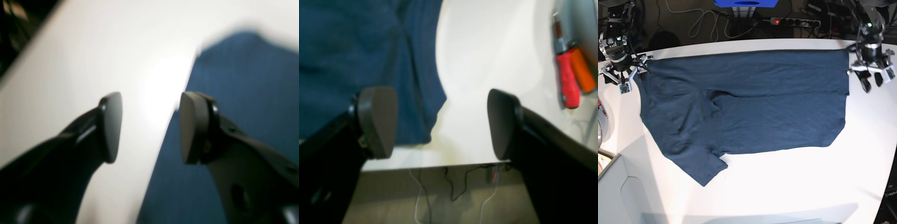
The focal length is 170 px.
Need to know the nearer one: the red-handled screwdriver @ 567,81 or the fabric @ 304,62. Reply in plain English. Comparing how far the red-handled screwdriver @ 567,81 and the fabric @ 304,62 are from the camera, the nearer is the fabric.
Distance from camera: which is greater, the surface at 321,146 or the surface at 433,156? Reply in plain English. For the surface at 321,146 versus the surface at 433,156, the deeper object is the surface at 433,156.
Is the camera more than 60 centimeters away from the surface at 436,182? Yes
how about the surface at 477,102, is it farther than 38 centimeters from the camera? No
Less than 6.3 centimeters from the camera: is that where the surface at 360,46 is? No
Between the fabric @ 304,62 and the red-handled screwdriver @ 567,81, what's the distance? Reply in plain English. The actual distance between the fabric @ 304,62 and the red-handled screwdriver @ 567,81 is close to 32.1 centimeters.
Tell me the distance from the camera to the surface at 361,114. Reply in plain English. Relative to the camera, the surface at 361,114 sits at a depth of 7.2 centimeters.
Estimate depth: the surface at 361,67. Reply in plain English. The camera sees the surface at 361,67 at a depth of 15.7 centimeters.
